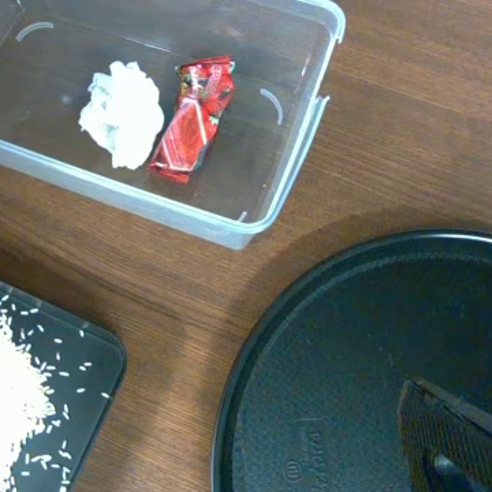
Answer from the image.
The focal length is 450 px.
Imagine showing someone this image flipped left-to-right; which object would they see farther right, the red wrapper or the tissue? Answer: The tissue.
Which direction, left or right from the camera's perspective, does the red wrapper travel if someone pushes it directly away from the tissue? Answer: Right.
